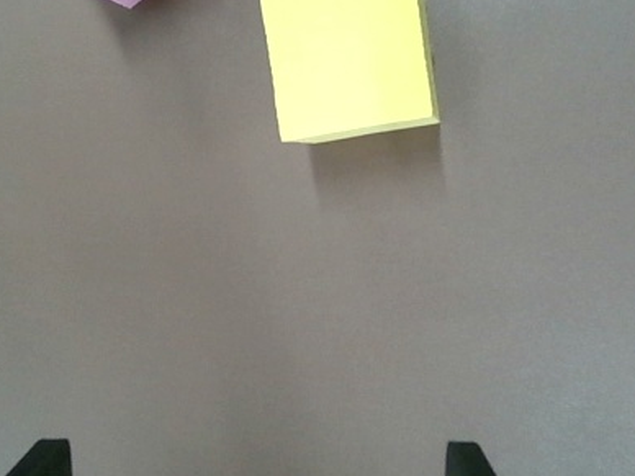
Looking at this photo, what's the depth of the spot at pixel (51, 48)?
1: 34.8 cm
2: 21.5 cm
1: 34.8 cm
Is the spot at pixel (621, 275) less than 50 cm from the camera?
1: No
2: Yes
2: Yes
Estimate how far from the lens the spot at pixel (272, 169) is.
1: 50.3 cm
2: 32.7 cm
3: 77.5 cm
2: 32.7 cm
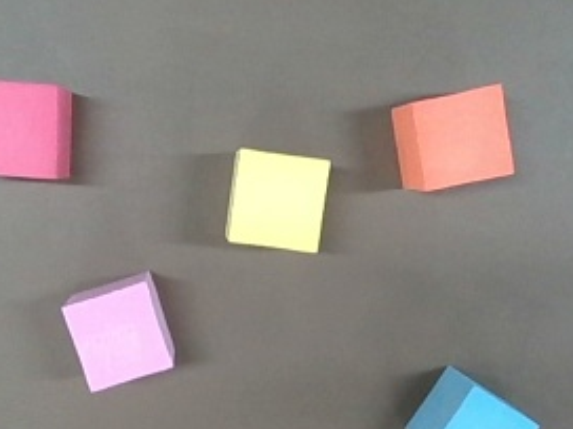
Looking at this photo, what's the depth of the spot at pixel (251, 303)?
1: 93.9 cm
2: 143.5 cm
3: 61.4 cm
3: 61.4 cm
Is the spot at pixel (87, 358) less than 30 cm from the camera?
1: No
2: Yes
1: No
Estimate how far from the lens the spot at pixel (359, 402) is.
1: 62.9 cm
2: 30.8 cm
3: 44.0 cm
1: 62.9 cm
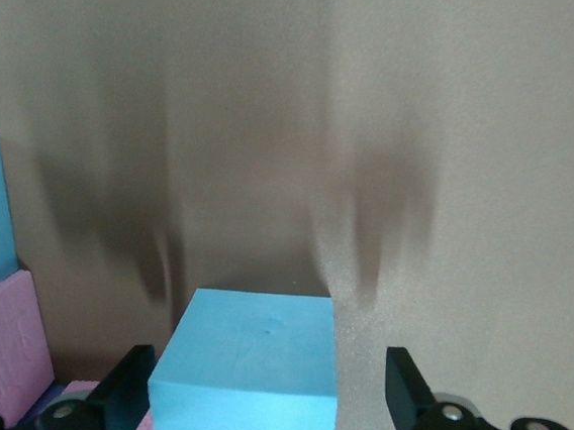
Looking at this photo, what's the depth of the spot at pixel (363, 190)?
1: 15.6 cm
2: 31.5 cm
1: 15.6 cm
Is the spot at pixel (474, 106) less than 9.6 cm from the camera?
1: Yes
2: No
2: No
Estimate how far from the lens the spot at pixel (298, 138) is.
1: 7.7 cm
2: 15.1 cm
2: 15.1 cm
